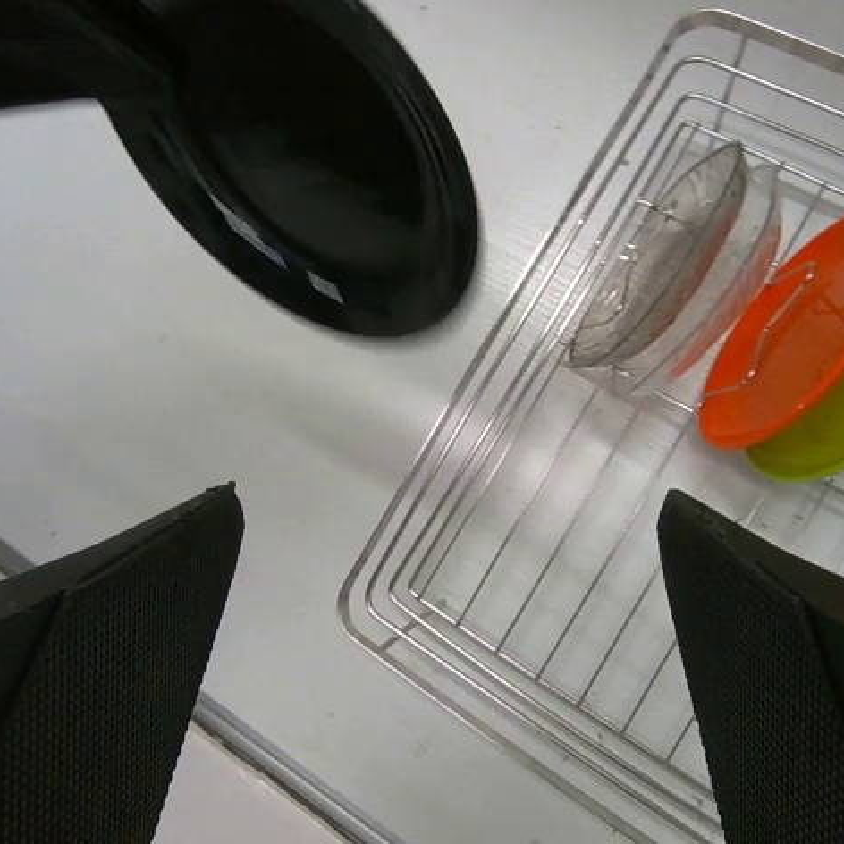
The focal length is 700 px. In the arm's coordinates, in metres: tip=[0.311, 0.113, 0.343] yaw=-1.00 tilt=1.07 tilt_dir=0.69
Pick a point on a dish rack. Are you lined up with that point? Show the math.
Dish rack: pixel (503, 585)
Where the gripper would land, going straight down: (567, 531)
Error right in the image: about -0.043 m
Error up in the image: about -0.036 m
Image right, in the arm's axes = (cos(yaw), sin(yaw)) = (cos(-1.00), sin(-1.00)) = (0.540, -0.841)
Image up, in the arm's axes = (-sin(yaw), cos(yaw)) = (0.841, 0.540)
Move = error right * image right + error up * image up = -0.043 * (0.540, -0.841) + (-0.036) * (0.841, 0.540) = (-0.053, 0.017) m
Goal = tip + move = (0.311, 0.113) + (-0.053, 0.017) = (0.258, 0.130) m
Length of the move = sqrt((-0.053)^2 + 0.017^2) = 0.056 m
Lined up (within 0.02 m)? 0.056 >= 0.02, so no
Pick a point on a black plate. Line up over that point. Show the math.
Black plate: pixel (304, 156)
Where the gripper would land, going straight down: (567, 531)
Error right in the image: about -0.071 m
Error up in the image: about 0.125 m
Image right, in the arm's axes = (cos(yaw), sin(yaw)) = (cos(-1.00), sin(-1.00)) = (0.540, -0.841)
Image up, in the arm's axes = (-sin(yaw), cos(yaw)) = (0.841, 0.540)
Move = error right * image right + error up * image up = -0.071 * (0.540, -0.841) + 0.125 * (0.841, 0.540) = (0.067, 0.127) m
Goal = tip + move = (0.311, 0.113) + (0.067, 0.127) = (0.378, 0.240) m
Length of the move = sqrt(0.067^2 + 0.127^2) = 0.144 m
Lined up to begin with (within 0.02 m)? 0.144 >= 0.02, so no
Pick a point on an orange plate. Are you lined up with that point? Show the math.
Orange plate: pixel (809, 324)
Where the gripper would land, going straight down: (567, 531)
Error right in the image: about 0.138 m
Error up in the image: about 0.110 m
Image right, in the arm's axes = (cos(yaw), sin(yaw)) = (cos(-1.00), sin(-1.00)) = (0.540, -0.841)
Image up, in the arm's axes = (-sin(yaw), cos(yaw)) = (0.841, 0.540)
Move = error right * image right + error up * image up = 0.138 * (0.540, -0.841) + 0.110 * (0.841, 0.540) = (0.167, -0.057) m
Goal = tip + move = (0.311, 0.113) + (0.167, -0.057) = (0.478, 0.056) m
Length of the move = sqrt(0.167^2 + (-0.057)^2) = 0.176 m
Lined up (within 0.02 m)? 0.176 >= 0.02, so no
